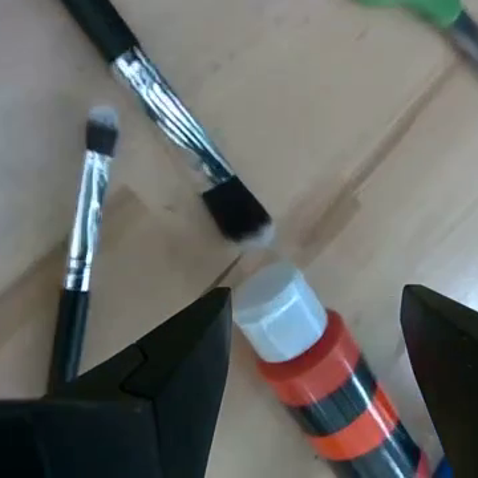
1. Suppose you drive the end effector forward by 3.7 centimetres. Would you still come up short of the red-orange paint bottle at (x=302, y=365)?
No.
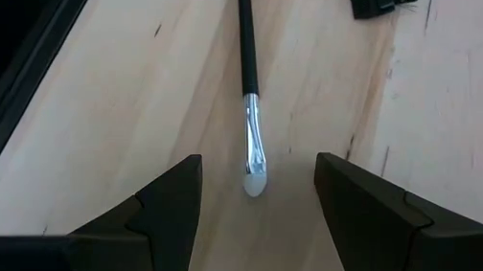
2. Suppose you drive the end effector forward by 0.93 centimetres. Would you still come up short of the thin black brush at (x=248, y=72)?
Yes.
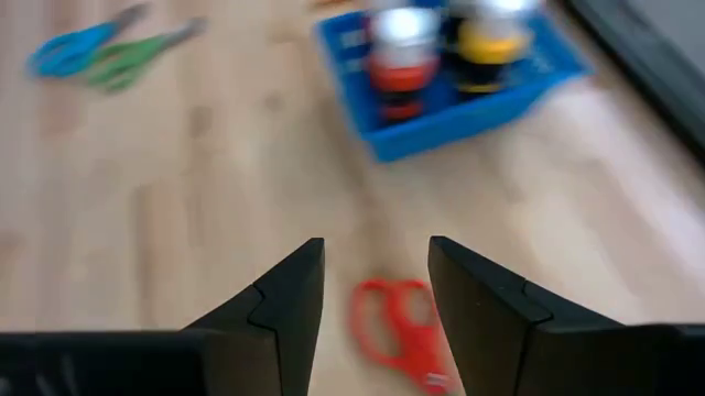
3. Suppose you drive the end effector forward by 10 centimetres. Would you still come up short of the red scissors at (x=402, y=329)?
No.
